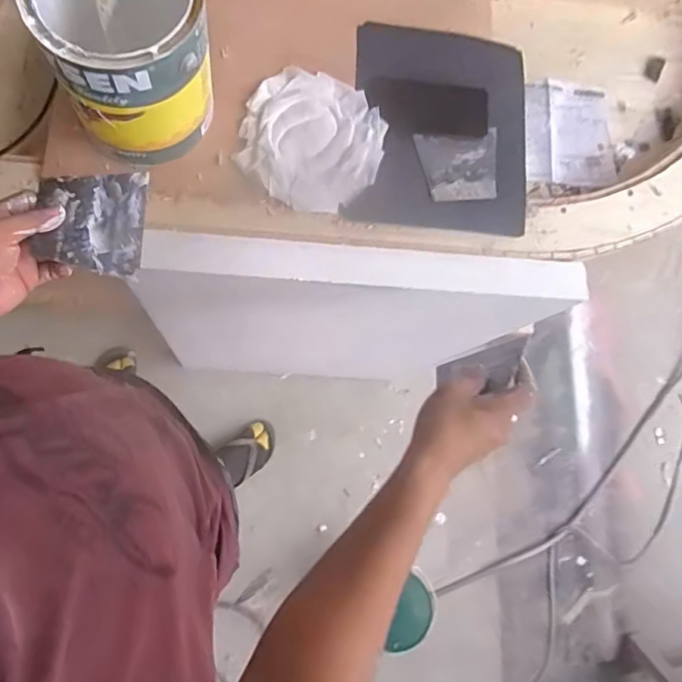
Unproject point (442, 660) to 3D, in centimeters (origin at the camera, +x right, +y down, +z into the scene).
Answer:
(27.6, 89.3, 164.2)

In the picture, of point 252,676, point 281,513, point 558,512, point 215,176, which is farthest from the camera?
point 558,512

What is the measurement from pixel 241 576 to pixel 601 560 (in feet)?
3.295

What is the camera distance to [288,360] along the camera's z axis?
1.514 metres

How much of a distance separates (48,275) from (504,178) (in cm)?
55.5

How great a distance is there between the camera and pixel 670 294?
5.696ft

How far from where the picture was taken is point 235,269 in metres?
0.641

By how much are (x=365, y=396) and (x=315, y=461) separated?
0.229m

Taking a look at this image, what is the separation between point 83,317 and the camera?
1.376 meters

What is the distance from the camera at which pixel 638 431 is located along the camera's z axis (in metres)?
1.728

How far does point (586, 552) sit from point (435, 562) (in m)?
0.416

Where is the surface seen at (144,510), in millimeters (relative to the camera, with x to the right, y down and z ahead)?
(-123, 104, 329)

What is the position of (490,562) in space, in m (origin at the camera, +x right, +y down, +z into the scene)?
(0.405, 0.601, 1.592)

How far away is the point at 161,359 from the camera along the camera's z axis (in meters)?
1.434

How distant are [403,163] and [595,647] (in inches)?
61.01

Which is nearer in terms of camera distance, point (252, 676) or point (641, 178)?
point (252, 676)

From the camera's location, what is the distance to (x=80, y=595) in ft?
0.793

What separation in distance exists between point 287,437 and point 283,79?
105.6cm

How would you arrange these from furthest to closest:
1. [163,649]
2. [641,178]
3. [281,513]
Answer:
[281,513]
[641,178]
[163,649]

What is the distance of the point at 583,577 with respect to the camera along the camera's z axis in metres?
1.633

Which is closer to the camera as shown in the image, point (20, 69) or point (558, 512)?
point (20, 69)

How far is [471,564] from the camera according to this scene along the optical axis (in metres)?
1.599
